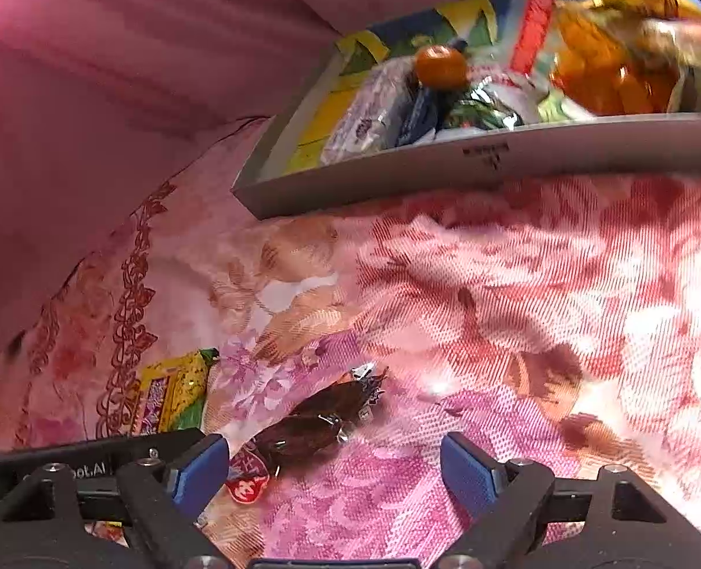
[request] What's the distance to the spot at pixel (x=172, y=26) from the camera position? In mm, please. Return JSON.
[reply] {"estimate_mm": 478}
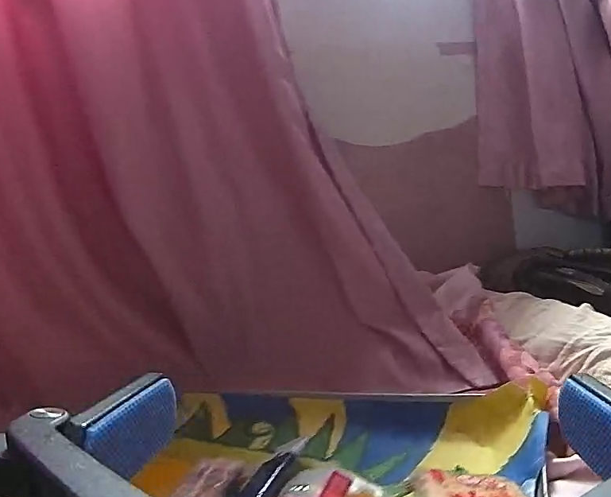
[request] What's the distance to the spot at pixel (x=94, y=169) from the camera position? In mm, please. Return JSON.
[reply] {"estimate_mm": 716}
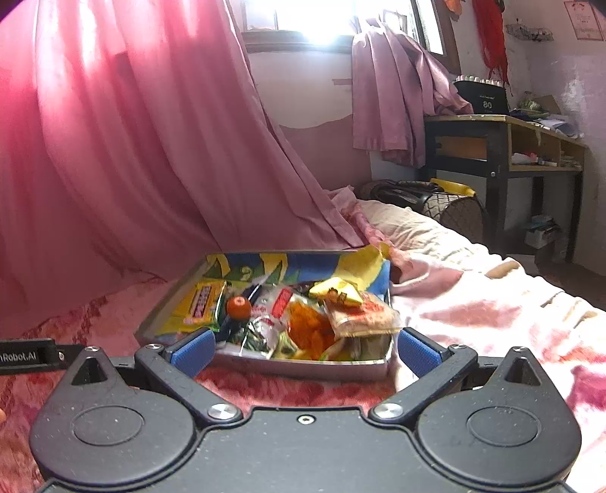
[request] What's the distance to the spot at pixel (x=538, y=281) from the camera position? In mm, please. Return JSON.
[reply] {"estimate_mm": 307}
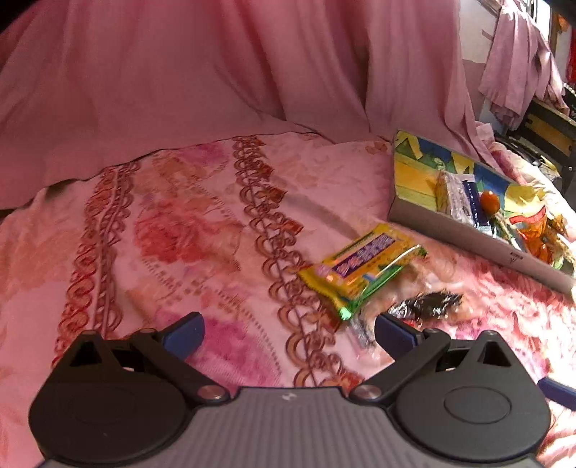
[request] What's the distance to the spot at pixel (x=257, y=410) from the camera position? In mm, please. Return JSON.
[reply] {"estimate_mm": 55}
